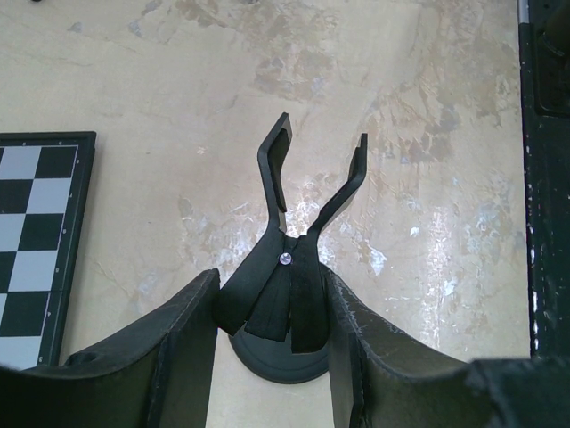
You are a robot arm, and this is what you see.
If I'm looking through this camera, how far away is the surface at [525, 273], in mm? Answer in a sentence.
The distance between the lens and the surface at [525, 273] is 349 mm.
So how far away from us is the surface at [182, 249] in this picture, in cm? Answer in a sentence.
In this image, the depth of the surface at [182, 249] is roughly 36.1 cm.
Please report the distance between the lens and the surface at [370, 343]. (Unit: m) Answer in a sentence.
The surface at [370, 343] sits 0.079 m from the camera.
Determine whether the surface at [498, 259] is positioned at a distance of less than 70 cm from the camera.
yep
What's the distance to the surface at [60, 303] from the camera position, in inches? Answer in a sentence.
The estimated depth of the surface at [60, 303] from the camera is 12.7 in.
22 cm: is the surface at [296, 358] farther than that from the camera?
yep
